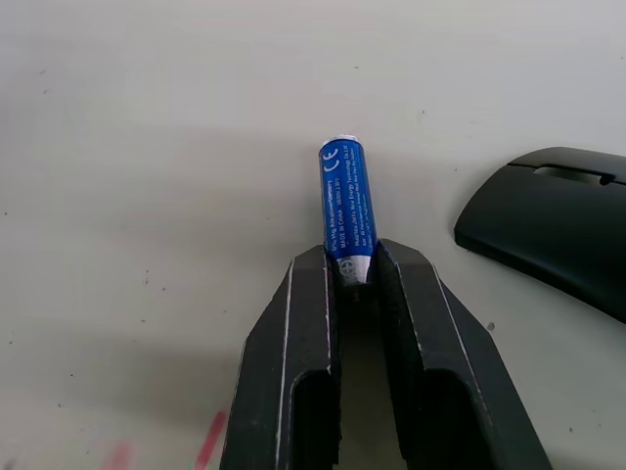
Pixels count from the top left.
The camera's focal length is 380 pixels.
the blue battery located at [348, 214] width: 1.3 centimeters
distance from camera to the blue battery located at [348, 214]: 9.9 centimeters
